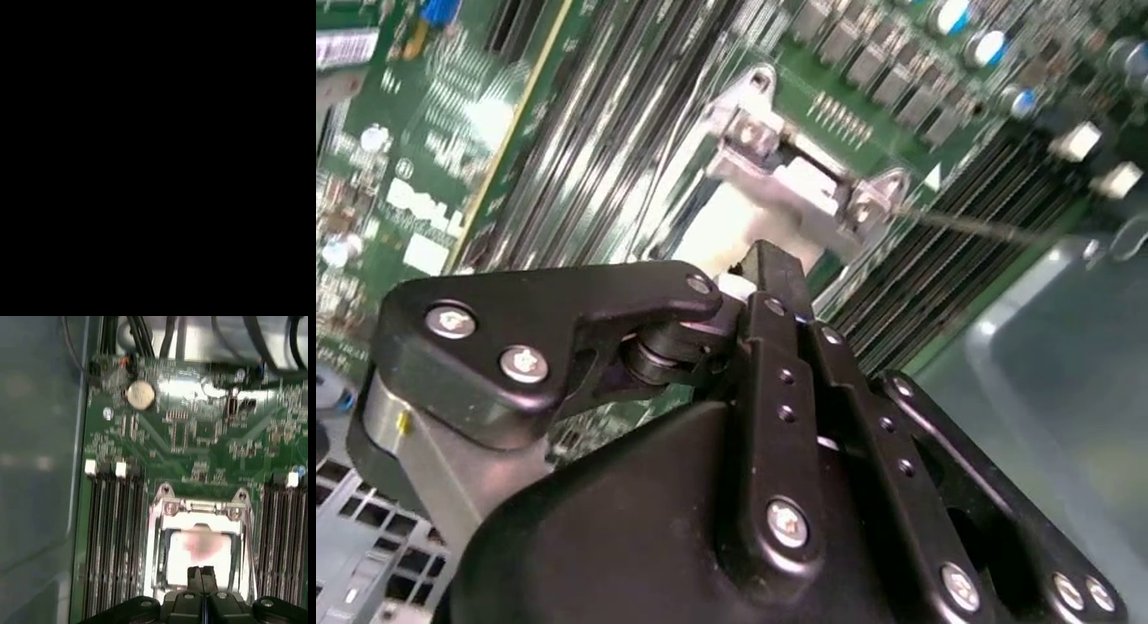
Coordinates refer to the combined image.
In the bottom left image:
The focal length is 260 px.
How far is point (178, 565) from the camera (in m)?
0.182
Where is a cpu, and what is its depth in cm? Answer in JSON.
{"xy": [196, 554], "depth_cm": 18.2}
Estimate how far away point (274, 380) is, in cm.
19.1
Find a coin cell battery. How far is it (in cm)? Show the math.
Position in the image: (141, 395)
Endpoints: (129, 384), (151, 406)
Size in the image = sqrt((151 - 129)^2 + (406 - 384)^2) = 31 px
True size ≈ 2.2 cm
Distance from the camera = focal length * true size / size in the image = 260 * 2.2 / 31 = 18.5 cm
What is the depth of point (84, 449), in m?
0.190
